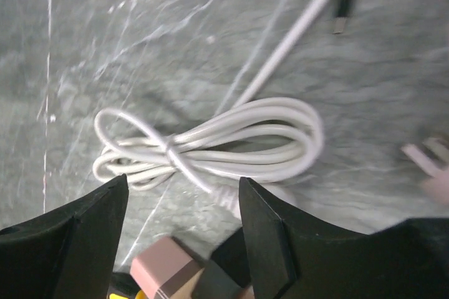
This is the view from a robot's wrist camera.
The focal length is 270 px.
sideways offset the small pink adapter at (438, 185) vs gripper Approximately 15.7 centimetres to the right.
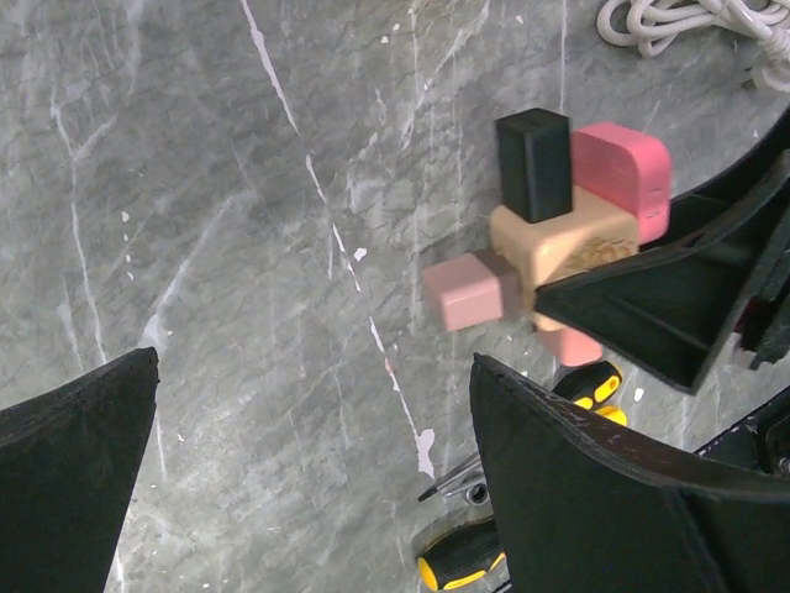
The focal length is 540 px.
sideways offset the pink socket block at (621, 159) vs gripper Approximately 14.3 centimetres to the right.
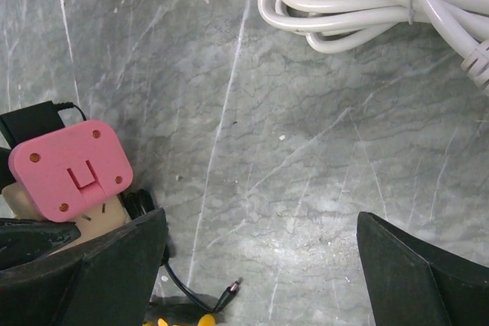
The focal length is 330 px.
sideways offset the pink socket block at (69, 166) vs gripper Approximately 13.2 centimetres to the left.
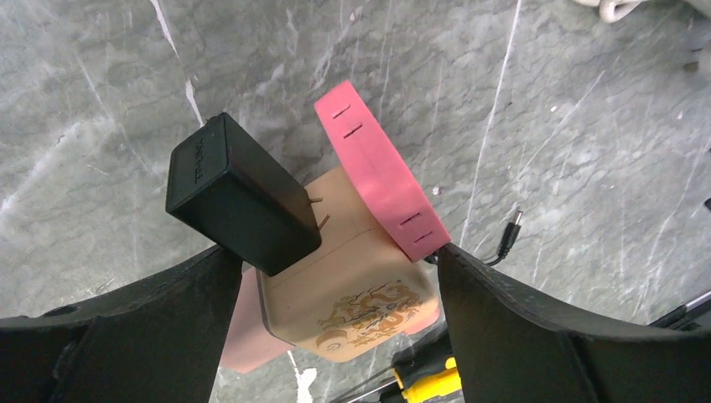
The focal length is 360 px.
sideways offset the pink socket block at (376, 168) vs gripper Approximately 1.3 centimetres to the right.
